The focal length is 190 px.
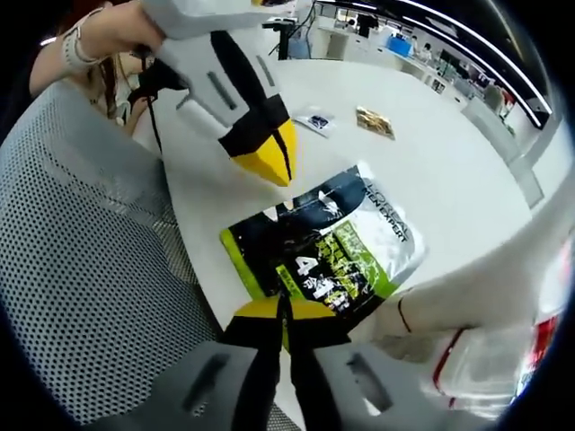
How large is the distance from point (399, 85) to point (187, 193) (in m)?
0.651

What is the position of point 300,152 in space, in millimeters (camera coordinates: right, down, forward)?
(16, -67, 194)

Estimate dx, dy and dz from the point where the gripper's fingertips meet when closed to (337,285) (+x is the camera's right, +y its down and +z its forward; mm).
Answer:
(26, -5, -1)

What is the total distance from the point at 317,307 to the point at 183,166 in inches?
7.08

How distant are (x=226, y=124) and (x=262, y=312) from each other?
0.098 meters

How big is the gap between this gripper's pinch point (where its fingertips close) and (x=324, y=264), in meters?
0.026

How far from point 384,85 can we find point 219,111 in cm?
51.8

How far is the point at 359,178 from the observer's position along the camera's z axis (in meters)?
0.177

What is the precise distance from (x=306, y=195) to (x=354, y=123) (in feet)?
0.523

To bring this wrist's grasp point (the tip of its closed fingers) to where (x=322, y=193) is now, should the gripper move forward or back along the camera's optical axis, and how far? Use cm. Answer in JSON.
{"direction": "forward", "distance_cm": 3.6}

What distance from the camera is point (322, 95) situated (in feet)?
0.901

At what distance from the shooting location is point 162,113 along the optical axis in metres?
0.231

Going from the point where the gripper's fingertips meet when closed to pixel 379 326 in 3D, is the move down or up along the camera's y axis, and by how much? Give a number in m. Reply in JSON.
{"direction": "down", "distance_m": 0.024}

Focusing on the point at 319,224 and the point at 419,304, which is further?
the point at 319,224

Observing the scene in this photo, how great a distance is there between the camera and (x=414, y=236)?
0.500 ft

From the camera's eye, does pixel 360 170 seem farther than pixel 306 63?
No

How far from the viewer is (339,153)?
198 mm

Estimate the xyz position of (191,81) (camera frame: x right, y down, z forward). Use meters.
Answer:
(-0.044, -0.063, 0.065)

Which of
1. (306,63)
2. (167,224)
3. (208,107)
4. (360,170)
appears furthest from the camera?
(306,63)

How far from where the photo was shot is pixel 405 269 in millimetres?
135

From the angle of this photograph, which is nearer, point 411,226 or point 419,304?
point 419,304

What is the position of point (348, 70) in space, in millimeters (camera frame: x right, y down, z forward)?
(176, -407, 397)

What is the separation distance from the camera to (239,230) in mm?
143

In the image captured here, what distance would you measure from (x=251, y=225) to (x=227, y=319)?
7.3 cm

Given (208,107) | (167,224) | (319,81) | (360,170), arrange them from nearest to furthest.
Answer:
1. (208,107)
2. (167,224)
3. (360,170)
4. (319,81)

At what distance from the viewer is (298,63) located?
1.245ft

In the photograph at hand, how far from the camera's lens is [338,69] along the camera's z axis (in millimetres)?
385
